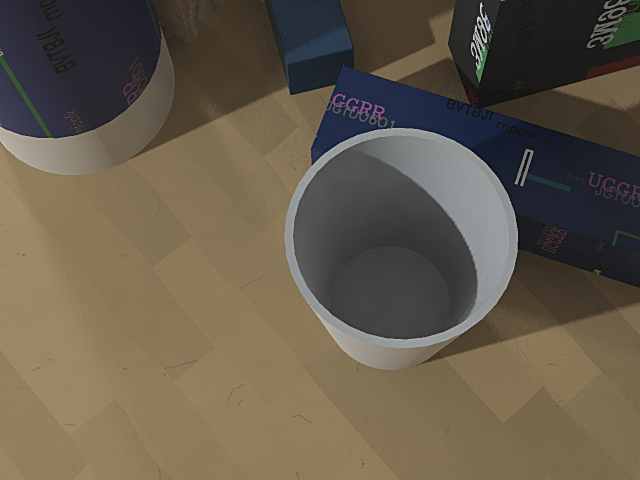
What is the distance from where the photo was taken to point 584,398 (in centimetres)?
44.0

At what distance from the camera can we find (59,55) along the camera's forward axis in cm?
38.2

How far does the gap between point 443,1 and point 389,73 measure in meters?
0.046

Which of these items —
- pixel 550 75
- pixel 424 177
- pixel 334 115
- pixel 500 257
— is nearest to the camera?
pixel 500 257

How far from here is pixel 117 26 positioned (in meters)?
0.395

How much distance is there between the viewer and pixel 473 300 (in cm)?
40.1

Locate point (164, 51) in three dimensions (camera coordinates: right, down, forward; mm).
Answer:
(-68, -82, 462)

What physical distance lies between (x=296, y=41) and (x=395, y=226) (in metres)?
0.093

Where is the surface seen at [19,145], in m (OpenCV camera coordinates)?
(-0.129, -0.041, 0.456)

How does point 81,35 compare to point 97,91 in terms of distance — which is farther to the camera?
point 97,91

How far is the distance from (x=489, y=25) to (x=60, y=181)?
201mm

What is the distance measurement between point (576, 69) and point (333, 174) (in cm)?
14.8

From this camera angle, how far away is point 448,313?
449 millimetres

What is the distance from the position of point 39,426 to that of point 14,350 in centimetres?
3.5

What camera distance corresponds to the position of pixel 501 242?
376 millimetres

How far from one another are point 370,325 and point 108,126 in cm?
13.8

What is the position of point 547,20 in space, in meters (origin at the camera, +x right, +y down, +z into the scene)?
(0.090, -0.087, 0.420)

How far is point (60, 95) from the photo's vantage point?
1.335 feet

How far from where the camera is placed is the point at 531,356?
44.6 centimetres

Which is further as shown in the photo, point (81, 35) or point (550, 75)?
point (550, 75)

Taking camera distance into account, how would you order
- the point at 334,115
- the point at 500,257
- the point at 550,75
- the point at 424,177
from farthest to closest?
1. the point at 550,75
2. the point at 334,115
3. the point at 424,177
4. the point at 500,257

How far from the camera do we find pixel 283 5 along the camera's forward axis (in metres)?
0.469

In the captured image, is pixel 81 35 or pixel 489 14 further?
pixel 489 14
